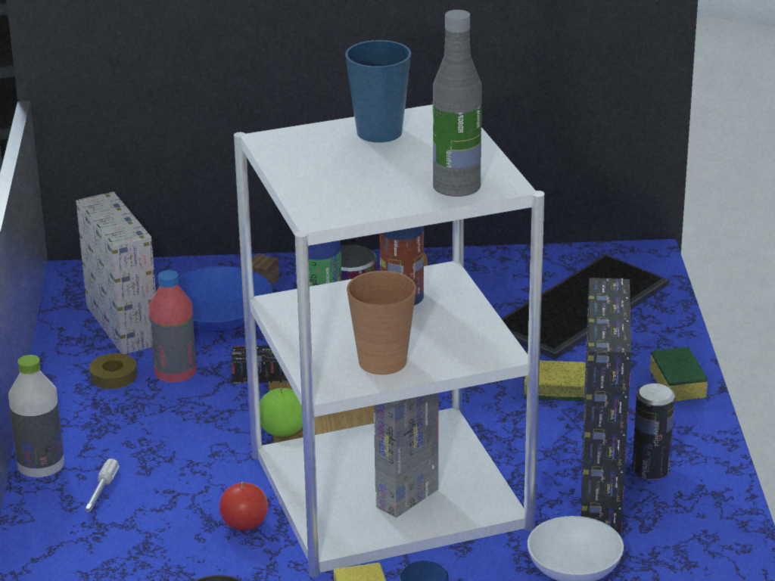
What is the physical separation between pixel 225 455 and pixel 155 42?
2.354 ft

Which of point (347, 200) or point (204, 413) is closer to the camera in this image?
point (347, 200)

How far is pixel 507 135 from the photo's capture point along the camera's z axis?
11.297 feet

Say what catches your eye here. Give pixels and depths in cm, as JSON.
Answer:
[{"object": "cup", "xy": [381, 319], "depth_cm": 265.4}]

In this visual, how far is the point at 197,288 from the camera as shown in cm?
339.8

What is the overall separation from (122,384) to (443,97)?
88.1cm

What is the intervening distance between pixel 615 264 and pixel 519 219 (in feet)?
0.614

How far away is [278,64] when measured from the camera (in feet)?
11.022

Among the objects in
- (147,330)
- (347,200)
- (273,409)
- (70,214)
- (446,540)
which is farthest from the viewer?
(70,214)

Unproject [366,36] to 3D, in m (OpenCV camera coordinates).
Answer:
(-0.033, -0.406, 3.342)

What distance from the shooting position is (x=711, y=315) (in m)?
4.677

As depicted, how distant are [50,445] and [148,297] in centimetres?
35.8

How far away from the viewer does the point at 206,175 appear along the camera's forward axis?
345.4cm

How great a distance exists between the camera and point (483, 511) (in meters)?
2.868

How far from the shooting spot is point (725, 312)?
4.690 metres

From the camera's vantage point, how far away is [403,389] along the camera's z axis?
2.682 m

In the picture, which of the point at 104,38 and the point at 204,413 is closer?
the point at 204,413

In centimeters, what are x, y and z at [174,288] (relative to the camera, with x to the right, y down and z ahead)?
(-31.9, -0.3, 313.5)
